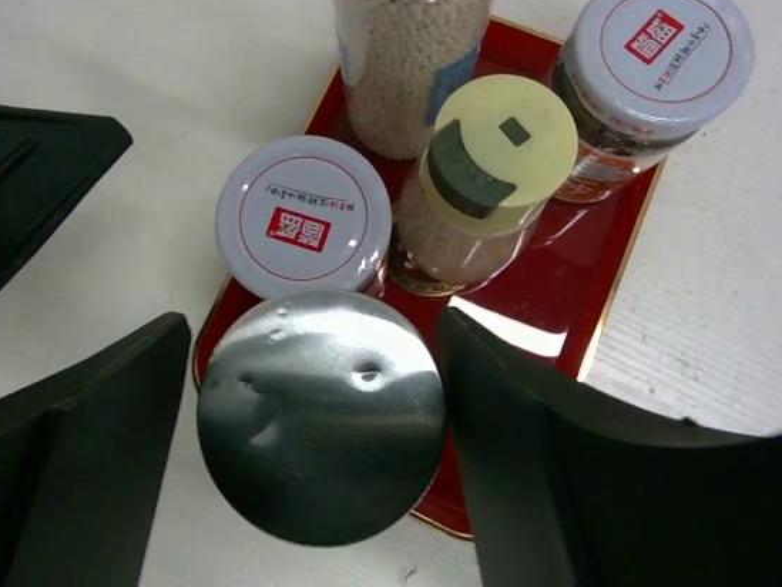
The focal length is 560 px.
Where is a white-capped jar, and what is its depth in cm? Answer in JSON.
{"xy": [304, 208], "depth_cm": 19.2}
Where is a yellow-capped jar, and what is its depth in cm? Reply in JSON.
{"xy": [500, 156], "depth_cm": 17.9}
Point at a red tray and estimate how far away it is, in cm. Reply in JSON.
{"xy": [547, 302], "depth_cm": 27.3}
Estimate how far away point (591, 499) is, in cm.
6.2
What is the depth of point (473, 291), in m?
0.28
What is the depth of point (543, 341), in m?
0.27
